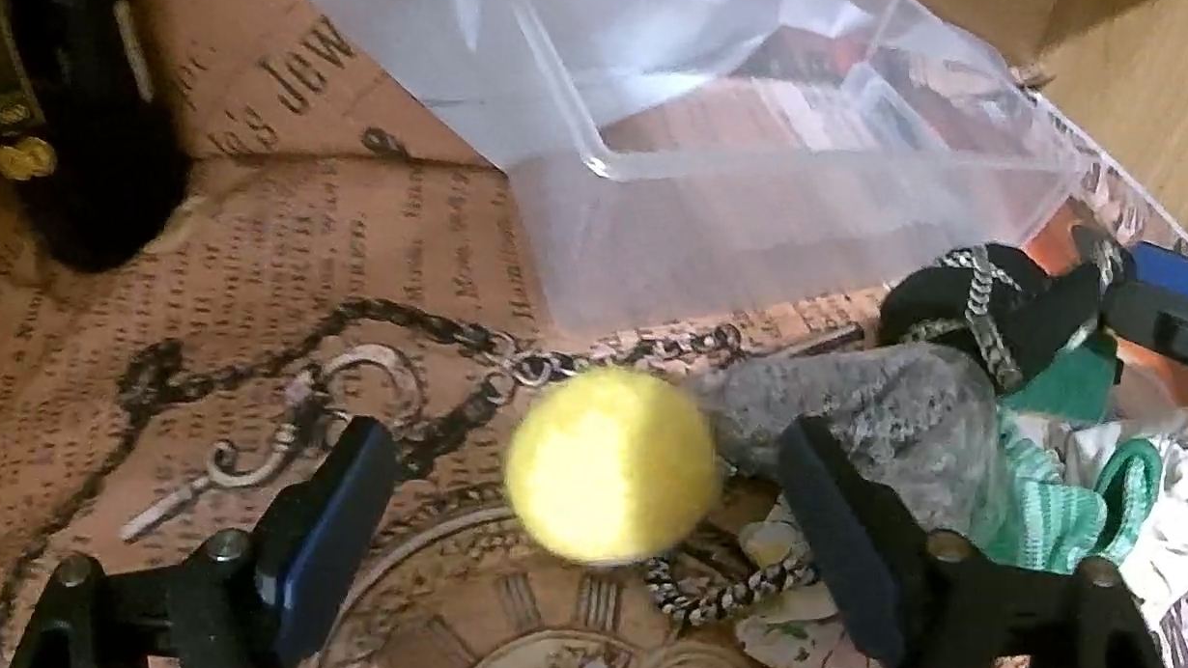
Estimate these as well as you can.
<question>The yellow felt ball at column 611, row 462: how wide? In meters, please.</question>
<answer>Approx. 0.047m.</answer>
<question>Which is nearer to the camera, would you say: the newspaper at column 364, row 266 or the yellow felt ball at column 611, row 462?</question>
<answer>The yellow felt ball.</answer>
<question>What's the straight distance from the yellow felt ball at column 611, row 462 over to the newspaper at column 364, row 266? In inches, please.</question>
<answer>Approx. 4.4in.</answer>
